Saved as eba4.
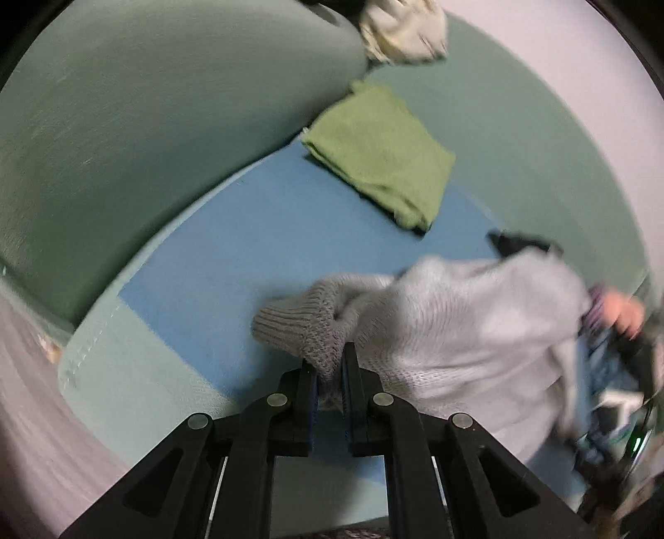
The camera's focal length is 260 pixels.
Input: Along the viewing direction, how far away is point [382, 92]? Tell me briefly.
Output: Approximately 35.1 cm.
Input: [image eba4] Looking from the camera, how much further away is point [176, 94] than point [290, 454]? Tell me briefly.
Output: 7.9 cm behind.
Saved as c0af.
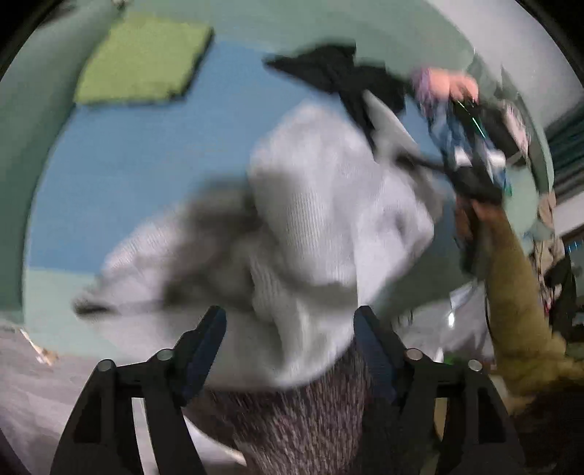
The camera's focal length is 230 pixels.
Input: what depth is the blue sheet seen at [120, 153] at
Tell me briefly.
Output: Roughly 25.3 cm from the viewpoint.
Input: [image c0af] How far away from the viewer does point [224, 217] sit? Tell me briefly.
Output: Its depth is about 27.2 cm.
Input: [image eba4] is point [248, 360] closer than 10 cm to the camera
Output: No
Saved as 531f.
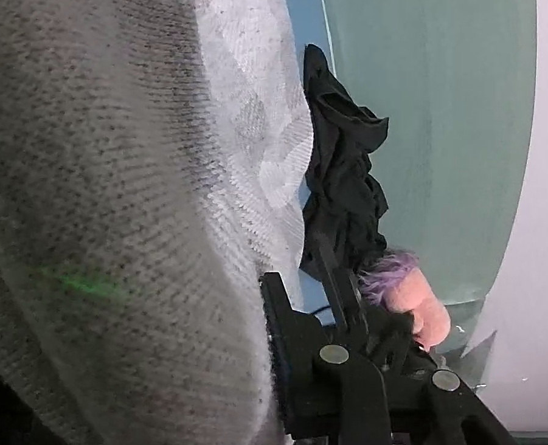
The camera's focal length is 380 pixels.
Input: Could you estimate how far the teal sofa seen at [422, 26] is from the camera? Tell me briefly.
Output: Its depth is about 45.6 cm.
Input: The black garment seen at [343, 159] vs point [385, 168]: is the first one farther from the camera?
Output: No
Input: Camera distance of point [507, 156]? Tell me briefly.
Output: Looks like 55.9 cm.
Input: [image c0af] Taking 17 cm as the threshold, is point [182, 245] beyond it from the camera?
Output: Yes
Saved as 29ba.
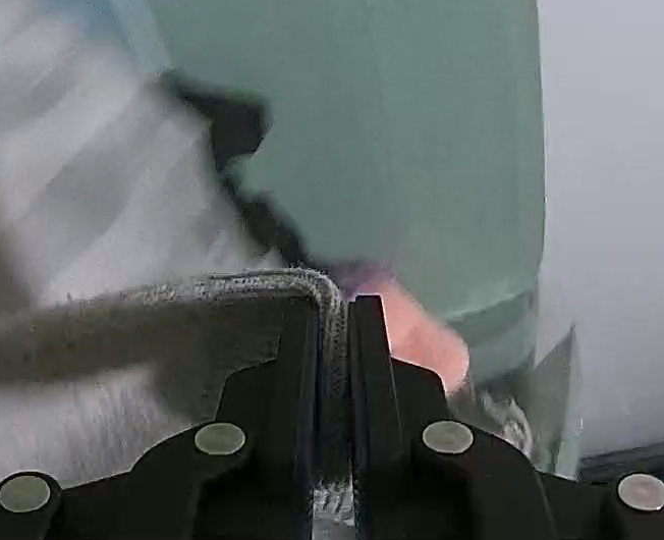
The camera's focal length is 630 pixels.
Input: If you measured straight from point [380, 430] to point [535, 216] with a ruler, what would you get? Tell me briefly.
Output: That's roughly 68.7 cm.
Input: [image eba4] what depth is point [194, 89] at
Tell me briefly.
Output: Approximately 15.5 cm.
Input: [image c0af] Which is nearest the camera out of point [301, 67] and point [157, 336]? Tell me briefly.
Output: Point [157, 336] is closer to the camera.
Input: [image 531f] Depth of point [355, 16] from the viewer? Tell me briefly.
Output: It's roughly 47.0 cm from the lens.
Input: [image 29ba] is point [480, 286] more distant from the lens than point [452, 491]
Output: Yes
